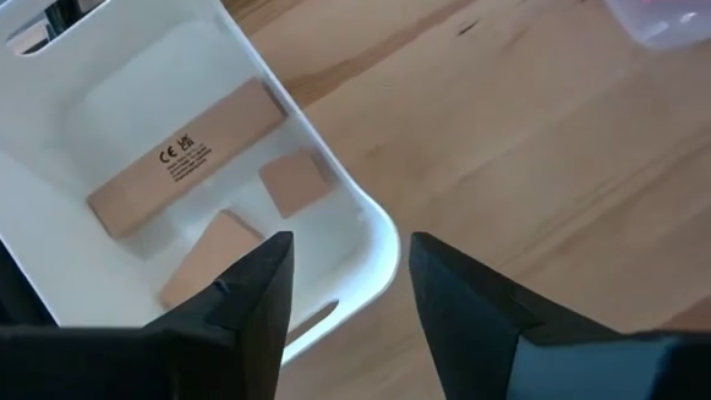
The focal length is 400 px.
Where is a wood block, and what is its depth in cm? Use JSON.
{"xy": [228, 240], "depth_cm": 23.2}
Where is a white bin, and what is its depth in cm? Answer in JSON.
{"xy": [45, 118], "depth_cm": 23.6}
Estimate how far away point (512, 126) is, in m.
0.239
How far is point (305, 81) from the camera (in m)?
0.246
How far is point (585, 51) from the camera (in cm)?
23.9
